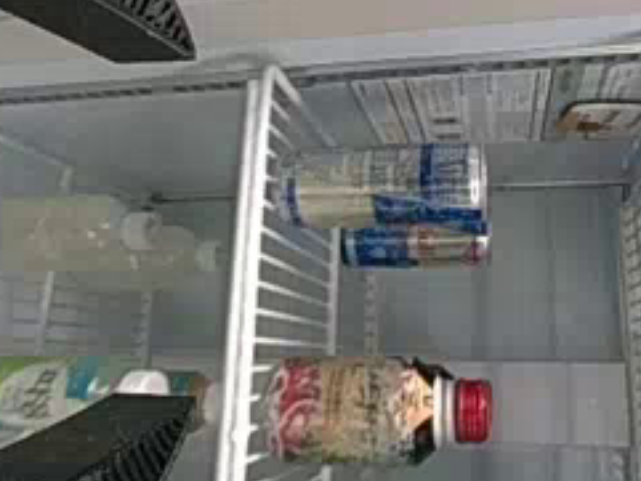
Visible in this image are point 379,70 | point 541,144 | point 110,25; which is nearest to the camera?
point 110,25

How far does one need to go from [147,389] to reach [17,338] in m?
0.203

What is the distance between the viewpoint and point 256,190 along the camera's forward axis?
1.147 ft

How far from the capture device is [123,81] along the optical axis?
0.429 metres

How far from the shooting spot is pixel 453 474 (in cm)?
61.1

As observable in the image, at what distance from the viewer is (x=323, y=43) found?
36.1cm

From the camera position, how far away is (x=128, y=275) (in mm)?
527

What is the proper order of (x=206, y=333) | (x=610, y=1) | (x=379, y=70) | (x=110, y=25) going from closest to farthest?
(x=110, y=25) < (x=610, y=1) < (x=379, y=70) < (x=206, y=333)

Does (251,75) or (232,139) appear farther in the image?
(232,139)

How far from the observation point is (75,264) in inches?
19.51

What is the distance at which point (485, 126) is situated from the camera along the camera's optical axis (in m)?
0.465

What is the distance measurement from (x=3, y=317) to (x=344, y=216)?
0.346 meters

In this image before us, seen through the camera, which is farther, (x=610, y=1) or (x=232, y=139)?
(x=232, y=139)

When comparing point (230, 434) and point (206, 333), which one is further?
point (206, 333)

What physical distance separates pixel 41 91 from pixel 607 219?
0.547 m

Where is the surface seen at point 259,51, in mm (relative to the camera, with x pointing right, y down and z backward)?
(-38, -121, -375)

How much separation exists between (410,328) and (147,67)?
0.394 meters

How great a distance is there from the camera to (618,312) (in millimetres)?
584

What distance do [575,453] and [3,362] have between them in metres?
0.522

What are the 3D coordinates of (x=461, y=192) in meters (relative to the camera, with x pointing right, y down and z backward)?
(0.085, -0.029, -0.338)

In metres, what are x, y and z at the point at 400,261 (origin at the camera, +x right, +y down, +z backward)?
(0.071, 0.018, -0.501)

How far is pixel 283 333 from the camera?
41.3 cm

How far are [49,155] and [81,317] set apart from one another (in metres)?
0.171
